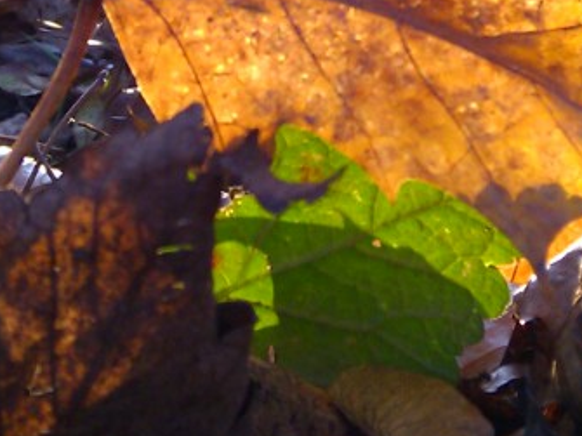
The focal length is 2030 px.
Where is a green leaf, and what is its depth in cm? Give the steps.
Position in the image: (360, 270)
Edges: (218, 235), (506, 301)
Apparent size = sqrt((506 - 218)^2 + (301 - 235)^2) = 295 px
Actual size: about 3.9 cm
Distance from the camera = focal length * actual size / apparent size = 2030 * 3.9 / 295 = 26.8 cm
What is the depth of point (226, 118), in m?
0.26
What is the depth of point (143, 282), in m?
0.23
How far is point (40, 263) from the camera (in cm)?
22.9
